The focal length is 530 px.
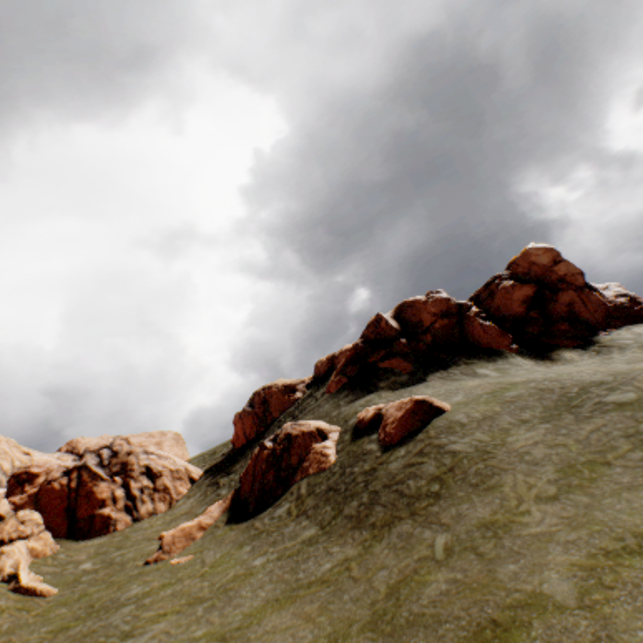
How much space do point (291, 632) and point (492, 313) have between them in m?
30.1

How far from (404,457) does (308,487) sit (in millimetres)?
5258

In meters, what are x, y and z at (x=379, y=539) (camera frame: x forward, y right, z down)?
(16.15, 1.70, 6.35)

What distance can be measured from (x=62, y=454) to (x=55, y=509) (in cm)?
3866

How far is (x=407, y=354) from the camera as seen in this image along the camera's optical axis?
31408 millimetres

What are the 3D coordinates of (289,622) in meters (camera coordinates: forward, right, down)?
(13.84, -0.79, 7.44)

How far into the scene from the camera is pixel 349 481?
21.0m

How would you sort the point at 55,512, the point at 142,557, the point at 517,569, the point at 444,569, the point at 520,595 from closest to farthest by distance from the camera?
1. the point at 520,595
2. the point at 517,569
3. the point at 444,569
4. the point at 142,557
5. the point at 55,512

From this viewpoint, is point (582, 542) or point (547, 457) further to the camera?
point (547, 457)

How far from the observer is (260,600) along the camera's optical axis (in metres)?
15.6

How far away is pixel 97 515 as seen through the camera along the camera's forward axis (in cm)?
3357

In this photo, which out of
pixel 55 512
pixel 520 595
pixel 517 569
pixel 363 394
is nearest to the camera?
pixel 520 595

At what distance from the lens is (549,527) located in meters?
13.2

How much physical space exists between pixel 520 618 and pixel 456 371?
745 inches

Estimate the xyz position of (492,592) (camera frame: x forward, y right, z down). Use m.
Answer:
(11.48, 3.53, 5.57)

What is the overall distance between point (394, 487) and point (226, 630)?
22.2 feet

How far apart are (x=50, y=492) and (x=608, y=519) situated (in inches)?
1318

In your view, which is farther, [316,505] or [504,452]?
[316,505]

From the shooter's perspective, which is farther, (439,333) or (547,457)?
(439,333)

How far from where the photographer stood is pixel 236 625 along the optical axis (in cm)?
1461

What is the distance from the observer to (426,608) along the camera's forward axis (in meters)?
11.8

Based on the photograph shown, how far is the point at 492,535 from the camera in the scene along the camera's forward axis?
13.7 meters

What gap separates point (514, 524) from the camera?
13.9m
